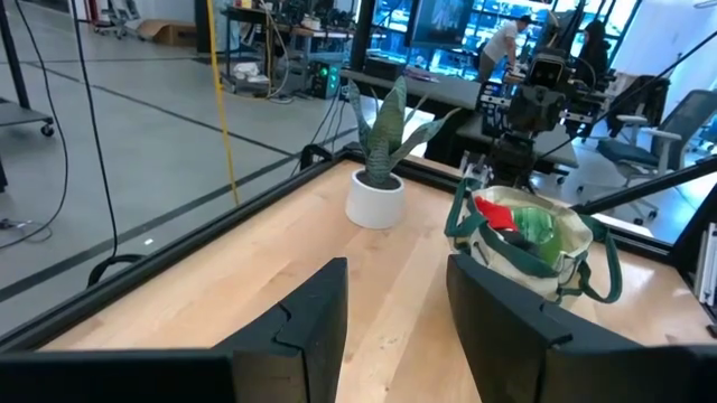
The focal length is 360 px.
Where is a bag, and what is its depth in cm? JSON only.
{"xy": [558, 279], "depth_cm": 37.1}
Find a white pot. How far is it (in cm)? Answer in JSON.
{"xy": [374, 205], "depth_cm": 60.6}
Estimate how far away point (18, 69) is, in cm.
249.5
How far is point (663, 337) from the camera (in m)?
0.51
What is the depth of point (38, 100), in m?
2.93
